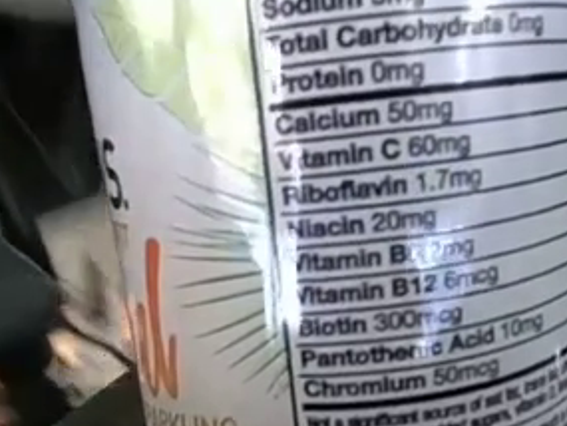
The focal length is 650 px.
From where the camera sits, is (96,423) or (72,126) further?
(72,126)

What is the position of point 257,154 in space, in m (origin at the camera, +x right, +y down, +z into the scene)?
(-0.002, -0.005, 0.060)

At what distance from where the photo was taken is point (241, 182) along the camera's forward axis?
6.1 centimetres

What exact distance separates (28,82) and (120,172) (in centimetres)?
8.9

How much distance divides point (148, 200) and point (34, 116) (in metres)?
0.097

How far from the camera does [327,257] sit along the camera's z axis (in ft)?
0.198

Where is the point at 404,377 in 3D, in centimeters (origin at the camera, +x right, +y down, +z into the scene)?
(1.2, 1.6, 6.1)

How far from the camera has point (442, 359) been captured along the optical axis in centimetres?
6.1

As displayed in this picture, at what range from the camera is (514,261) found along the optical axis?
0.063 metres

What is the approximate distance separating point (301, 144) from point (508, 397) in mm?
32

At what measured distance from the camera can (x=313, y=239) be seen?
0.060 m

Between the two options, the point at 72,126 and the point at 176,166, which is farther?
the point at 72,126

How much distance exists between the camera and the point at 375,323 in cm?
6.0

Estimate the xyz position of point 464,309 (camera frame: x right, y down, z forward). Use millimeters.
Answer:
(17, 9, 61)

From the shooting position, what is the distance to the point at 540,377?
65 mm

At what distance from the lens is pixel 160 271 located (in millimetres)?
66

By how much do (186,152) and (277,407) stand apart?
0.026 meters

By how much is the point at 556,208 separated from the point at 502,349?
15 millimetres

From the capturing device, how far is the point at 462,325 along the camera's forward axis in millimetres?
61

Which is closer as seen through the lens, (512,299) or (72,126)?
(512,299)
